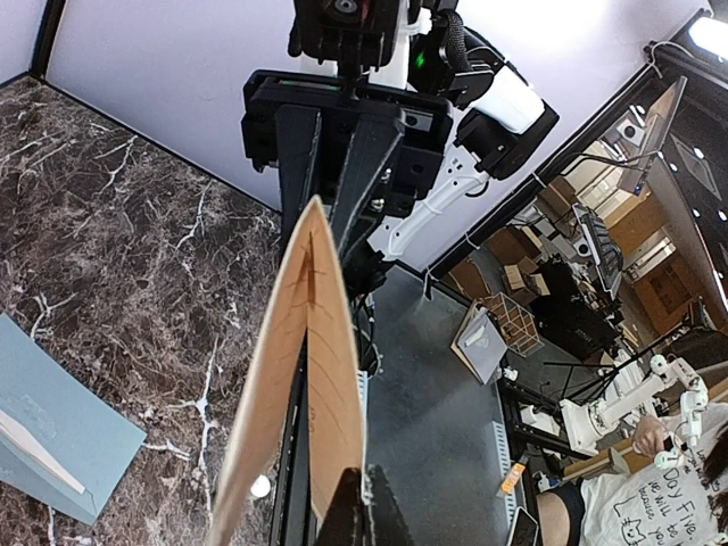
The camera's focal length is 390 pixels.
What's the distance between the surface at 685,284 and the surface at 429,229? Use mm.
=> 4865 mm.
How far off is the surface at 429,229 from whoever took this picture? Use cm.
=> 84.0 cm.
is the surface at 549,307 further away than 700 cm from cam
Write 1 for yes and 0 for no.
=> 0
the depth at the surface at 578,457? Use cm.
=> 85.4 cm.
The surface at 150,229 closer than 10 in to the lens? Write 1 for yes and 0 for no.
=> 0
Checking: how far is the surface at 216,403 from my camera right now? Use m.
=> 0.435 m.
